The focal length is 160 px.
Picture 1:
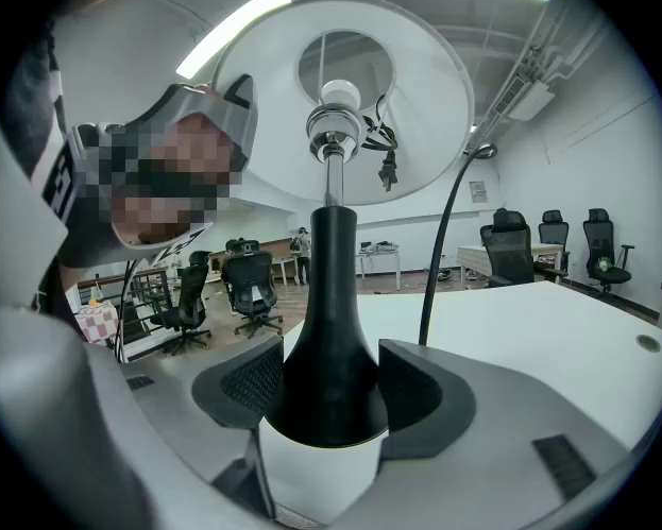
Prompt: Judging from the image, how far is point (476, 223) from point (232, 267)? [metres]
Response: 5.20 m

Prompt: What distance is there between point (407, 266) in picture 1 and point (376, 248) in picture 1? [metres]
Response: 1.60 m

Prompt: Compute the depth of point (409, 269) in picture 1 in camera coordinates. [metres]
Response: 4.09 m

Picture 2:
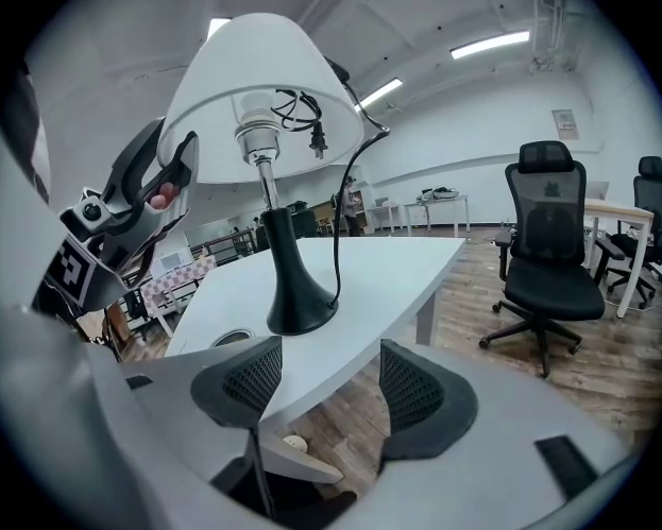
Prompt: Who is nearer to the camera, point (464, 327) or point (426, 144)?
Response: point (464, 327)

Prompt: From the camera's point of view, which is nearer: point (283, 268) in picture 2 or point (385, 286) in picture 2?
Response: point (283, 268) in picture 2

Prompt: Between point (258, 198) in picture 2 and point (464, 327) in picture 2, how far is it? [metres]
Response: 6.15 m

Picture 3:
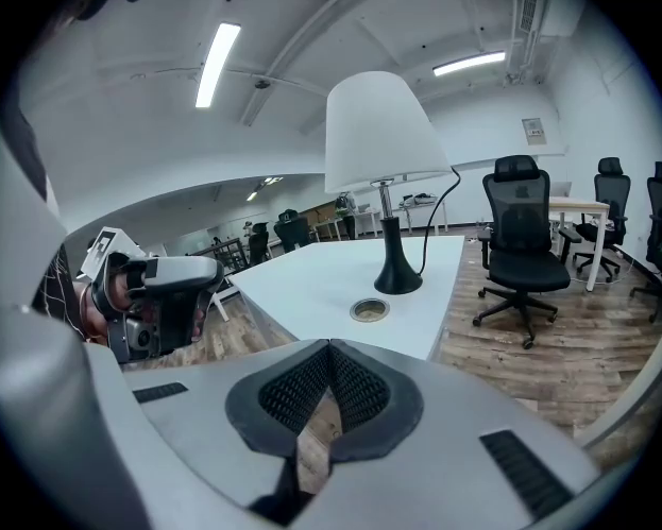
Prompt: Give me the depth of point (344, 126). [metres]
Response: 0.19 m

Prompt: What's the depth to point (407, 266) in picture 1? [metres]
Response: 4.10 m

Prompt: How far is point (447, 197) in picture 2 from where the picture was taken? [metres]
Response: 2.21 m

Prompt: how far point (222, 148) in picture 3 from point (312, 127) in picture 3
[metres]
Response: 2.26 m

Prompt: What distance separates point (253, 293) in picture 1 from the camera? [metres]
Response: 1.62 m

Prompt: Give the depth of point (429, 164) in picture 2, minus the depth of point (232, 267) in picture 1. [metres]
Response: 1.59 m

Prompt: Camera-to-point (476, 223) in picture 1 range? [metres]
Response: 3.24 m

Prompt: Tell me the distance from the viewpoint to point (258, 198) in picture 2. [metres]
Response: 5.12 m

